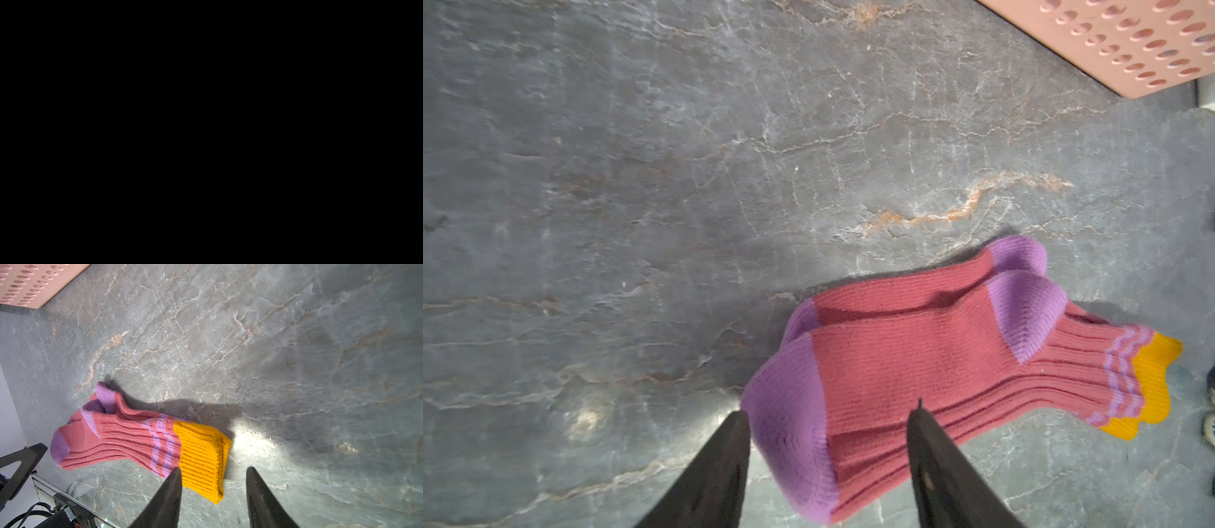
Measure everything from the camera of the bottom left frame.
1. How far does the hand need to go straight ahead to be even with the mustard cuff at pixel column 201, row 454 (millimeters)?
Roughly 28 mm
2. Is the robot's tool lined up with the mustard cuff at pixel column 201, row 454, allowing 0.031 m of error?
Yes
